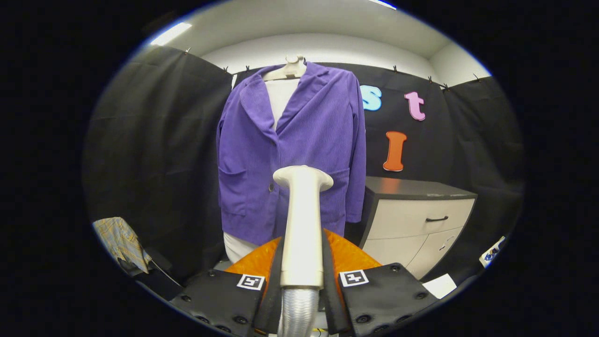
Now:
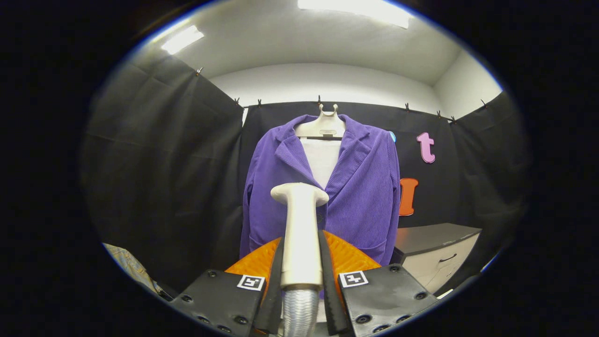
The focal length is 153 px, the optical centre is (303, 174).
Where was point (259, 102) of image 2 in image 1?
[247, 68]
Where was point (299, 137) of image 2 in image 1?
[265, 81]
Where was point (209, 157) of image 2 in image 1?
[199, 119]
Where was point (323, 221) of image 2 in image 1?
[277, 142]
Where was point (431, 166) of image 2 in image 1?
[421, 124]
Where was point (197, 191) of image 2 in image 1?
[188, 150]
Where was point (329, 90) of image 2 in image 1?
[316, 54]
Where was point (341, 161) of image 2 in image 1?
[298, 91]
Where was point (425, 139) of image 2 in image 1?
[414, 97]
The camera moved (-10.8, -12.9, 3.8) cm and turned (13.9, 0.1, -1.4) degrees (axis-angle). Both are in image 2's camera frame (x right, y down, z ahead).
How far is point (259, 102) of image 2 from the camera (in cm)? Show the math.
Same point in image 1: (247, 68)
Lens distortion: too large to triangulate
Depth ~ 136.3 cm
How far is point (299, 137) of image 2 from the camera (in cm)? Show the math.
Same point in image 1: (265, 81)
Lens distortion: too large to triangulate
Depth ~ 46.5 cm
